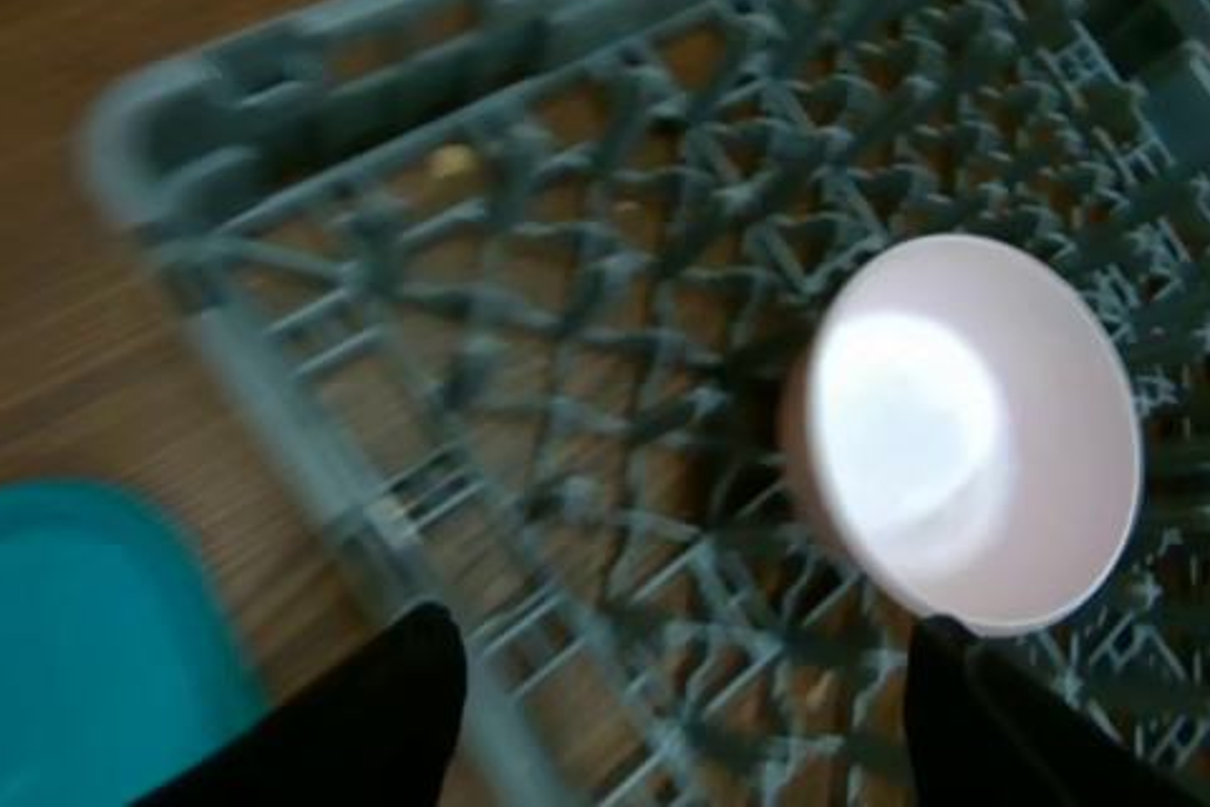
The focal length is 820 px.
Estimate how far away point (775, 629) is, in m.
0.338
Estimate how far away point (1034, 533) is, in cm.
24.6
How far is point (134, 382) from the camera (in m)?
0.298
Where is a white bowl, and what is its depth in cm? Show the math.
Location: (956, 402)
Edges: (827, 312), (1118, 556)
Apparent size = sqrt((1118 - 827)^2 + (556 - 312)^2) = 380 px
Actual size: about 11.6 cm
Depth = focal length * actual size / apparent size = 820 * 11.6 / 380 = 25.0 cm
